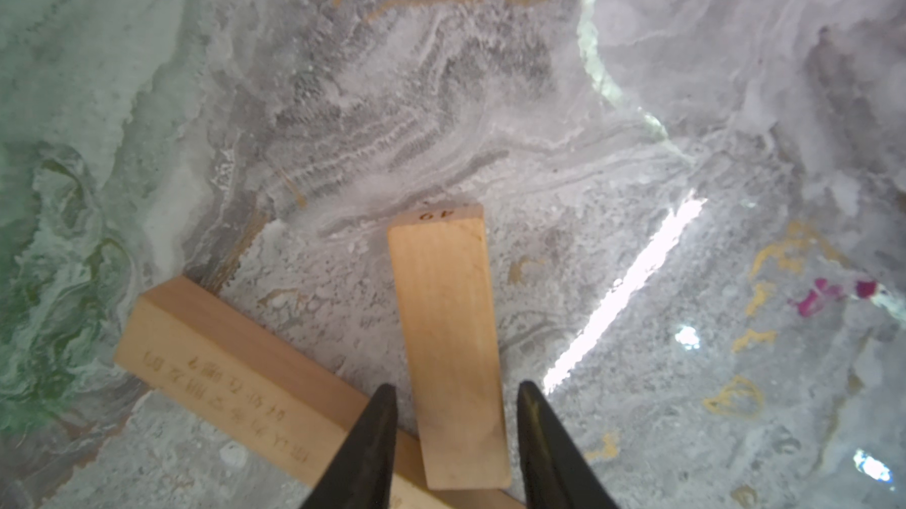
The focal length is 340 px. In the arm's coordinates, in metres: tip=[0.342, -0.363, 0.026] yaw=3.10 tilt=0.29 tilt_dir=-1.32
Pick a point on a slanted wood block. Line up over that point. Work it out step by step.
Slanted wood block: pixel (444, 327)
Spot straight below the gripper: (457, 397)
Offset right in the image ≈ -0.003 m
Offset up in the image ≈ 0.022 m
Image right, in the arm's axes = (cos(yaw), sin(yaw)) = (cos(3.10), sin(3.10)) = (-0.999, 0.042)
Image up, in the arm's axes = (-sin(yaw), cos(yaw)) = (-0.042, -0.999)
Move = offset right · image right + offset up · image up = -0.003 · (-0.999, 0.042) + 0.022 · (-0.042, -0.999) = (0.002, -0.022) m
Target = tip + move = (0.342, -0.363) + (0.002, -0.022) = (0.344, -0.385) m
Distance to move = √(0.002² + (-0.022)²) = 0.022 m
Lined up before the move (within 0.02 m)? 0.022 ≥ 0.02, so no
